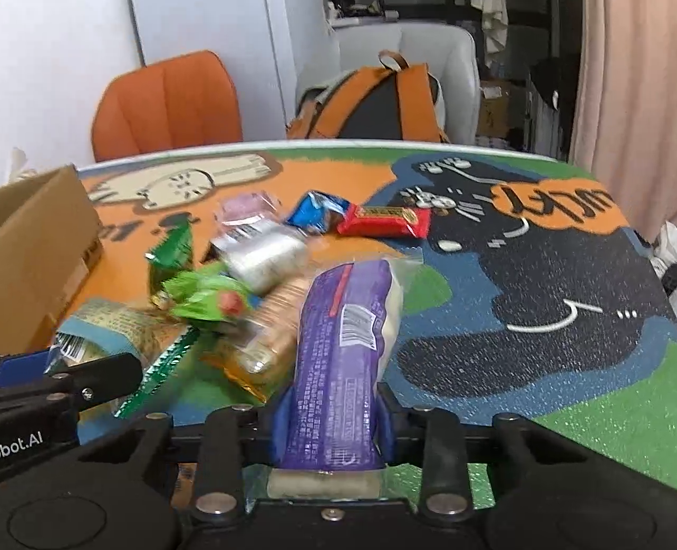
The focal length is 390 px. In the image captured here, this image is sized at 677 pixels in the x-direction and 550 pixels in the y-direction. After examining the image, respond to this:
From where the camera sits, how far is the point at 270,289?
25.4cm

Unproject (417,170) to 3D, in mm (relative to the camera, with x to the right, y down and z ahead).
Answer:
(88, -117, 426)

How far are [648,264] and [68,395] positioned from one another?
1.276 ft

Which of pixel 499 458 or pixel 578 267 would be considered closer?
pixel 499 458

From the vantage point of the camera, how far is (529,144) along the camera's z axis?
164.3 cm

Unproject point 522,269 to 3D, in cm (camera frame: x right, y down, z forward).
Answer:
(13.7, -0.6, 27.2)

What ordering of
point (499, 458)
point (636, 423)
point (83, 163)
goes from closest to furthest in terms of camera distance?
point (499, 458)
point (636, 423)
point (83, 163)

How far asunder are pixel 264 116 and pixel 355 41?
40.5 cm

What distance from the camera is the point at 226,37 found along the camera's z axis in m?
1.01

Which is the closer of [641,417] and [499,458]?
[499,458]

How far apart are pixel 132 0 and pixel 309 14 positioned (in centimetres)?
61.0

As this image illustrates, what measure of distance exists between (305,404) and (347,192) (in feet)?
0.98

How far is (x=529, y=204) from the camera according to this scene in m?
0.35

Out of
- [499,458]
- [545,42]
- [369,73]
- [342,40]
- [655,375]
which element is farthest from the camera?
[545,42]

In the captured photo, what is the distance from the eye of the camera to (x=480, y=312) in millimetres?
240

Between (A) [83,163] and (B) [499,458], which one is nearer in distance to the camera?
(B) [499,458]

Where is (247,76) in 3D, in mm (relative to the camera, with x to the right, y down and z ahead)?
(-276, -612, 1082)

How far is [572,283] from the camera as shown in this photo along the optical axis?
25.3 cm

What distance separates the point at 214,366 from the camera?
20.9 centimetres

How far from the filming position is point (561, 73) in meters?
1.31

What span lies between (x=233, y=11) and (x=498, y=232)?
108.3 cm

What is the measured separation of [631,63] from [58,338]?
1730 millimetres

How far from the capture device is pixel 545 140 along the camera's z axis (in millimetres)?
1516
